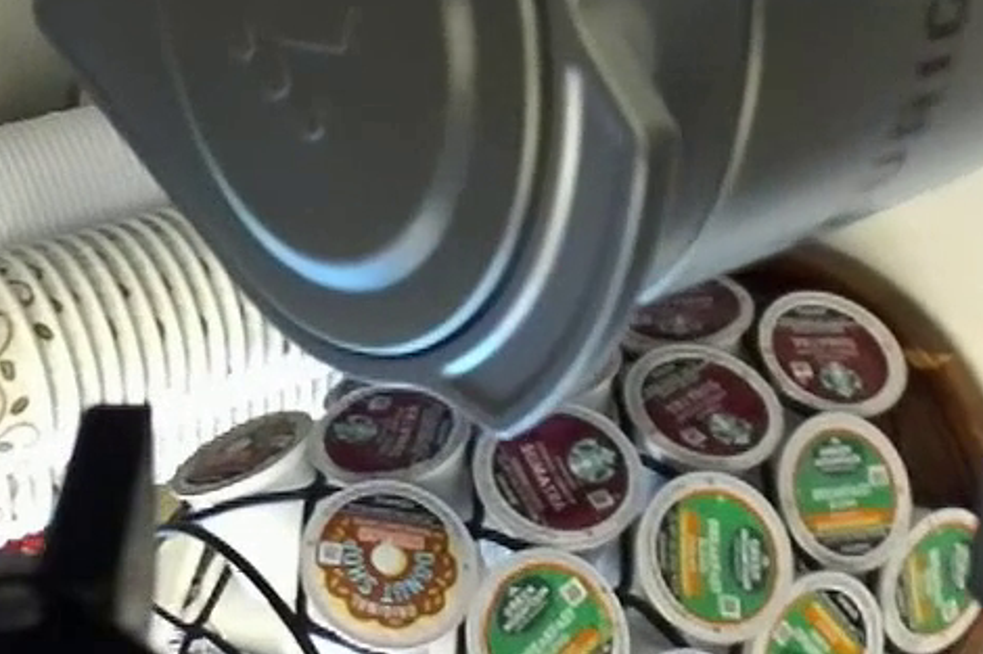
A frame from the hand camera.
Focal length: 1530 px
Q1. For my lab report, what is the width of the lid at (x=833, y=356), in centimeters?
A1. 5.2 centimeters

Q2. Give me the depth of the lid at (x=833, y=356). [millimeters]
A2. 511 millimeters

